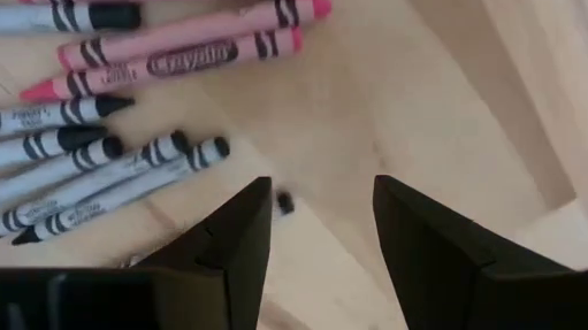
Distance from the fingertips to the grey crayon at pixel <211, 151>: 5cm.
